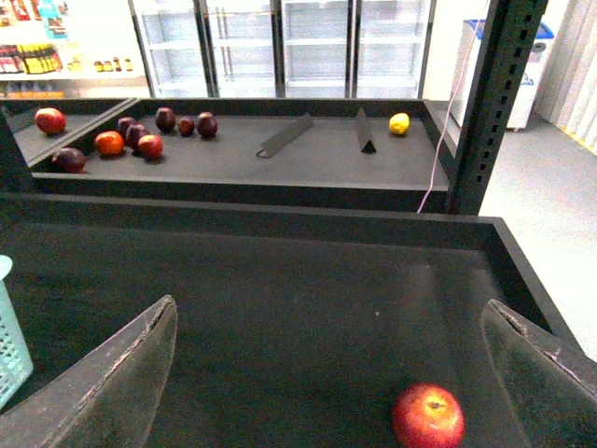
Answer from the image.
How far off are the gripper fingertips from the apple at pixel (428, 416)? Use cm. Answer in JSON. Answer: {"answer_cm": 39.4}
